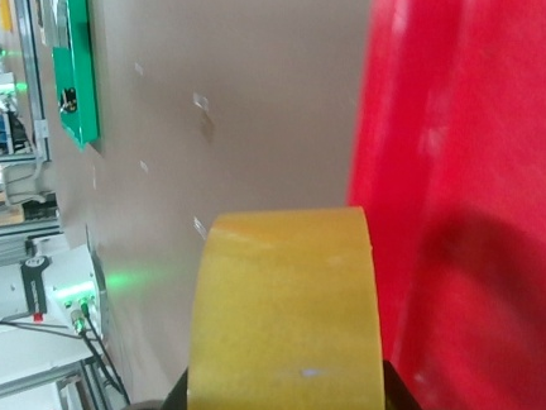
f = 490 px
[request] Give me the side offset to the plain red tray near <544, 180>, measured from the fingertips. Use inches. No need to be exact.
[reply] 4 right
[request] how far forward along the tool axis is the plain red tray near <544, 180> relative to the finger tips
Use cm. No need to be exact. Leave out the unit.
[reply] 2
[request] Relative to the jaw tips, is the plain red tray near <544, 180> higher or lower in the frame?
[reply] higher
